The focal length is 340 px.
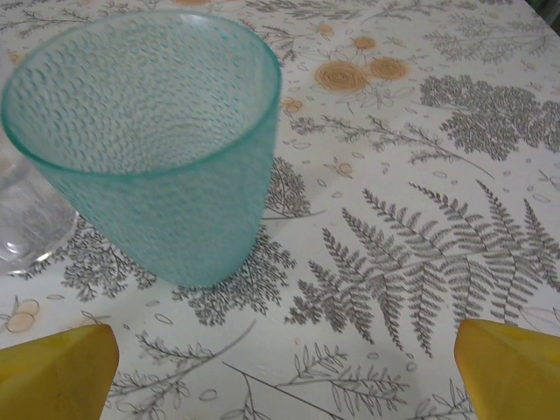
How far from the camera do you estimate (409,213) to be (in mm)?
194

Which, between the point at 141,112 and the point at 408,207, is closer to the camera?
the point at 141,112

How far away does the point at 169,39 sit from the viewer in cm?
12.8

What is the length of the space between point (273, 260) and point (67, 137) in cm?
10.4

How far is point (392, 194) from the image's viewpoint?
0.662 ft

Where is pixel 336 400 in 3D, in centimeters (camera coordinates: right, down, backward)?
(2.2, 7.9, -14.0)

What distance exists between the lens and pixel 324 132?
22.9 cm

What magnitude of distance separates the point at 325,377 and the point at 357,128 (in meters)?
0.158

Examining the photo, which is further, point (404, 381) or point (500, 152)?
point (500, 152)

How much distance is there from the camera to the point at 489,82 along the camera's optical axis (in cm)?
27.0

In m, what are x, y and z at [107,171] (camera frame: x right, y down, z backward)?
(-0.072, -0.015, -0.139)

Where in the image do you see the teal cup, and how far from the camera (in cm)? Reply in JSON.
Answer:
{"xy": [153, 140], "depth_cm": 15.1}

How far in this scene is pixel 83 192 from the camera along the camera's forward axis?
3.35 inches

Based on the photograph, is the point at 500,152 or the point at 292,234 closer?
the point at 292,234

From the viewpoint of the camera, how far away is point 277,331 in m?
0.155

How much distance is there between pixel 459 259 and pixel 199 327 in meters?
0.136

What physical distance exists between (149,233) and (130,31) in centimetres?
7.5

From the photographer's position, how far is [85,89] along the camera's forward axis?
11.9 cm
